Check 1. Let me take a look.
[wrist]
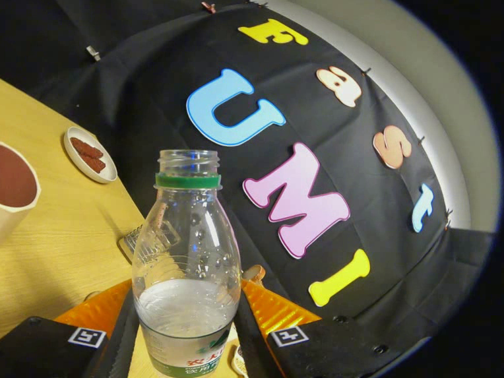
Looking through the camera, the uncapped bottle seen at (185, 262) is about 9.0 centimeters away.
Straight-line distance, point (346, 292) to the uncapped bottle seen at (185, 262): 89.7 centimeters.
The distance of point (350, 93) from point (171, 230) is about 107.0 centimeters.
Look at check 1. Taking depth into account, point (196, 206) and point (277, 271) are 69.2 centimeters apart.
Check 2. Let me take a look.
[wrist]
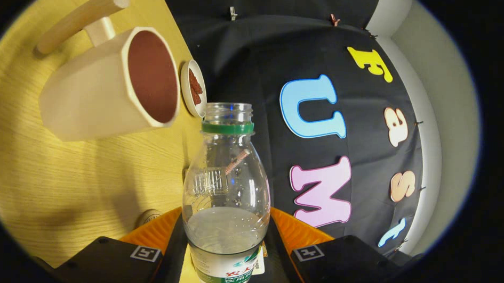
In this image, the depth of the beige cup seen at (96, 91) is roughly 5.8 centimeters.
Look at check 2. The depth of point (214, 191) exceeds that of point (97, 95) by 3.6 centimeters.
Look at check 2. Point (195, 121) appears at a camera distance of 51.2 centimeters.
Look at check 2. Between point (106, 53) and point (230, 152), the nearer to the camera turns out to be point (106, 53).
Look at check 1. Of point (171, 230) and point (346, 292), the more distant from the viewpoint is point (346, 292).
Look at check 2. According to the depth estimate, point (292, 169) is 68.7 centimeters from the camera.
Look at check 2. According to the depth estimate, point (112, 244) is 5.4 centimeters from the camera.
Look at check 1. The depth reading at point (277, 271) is 70.2 centimeters.
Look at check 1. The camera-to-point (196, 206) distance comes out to 9.6 centimeters.
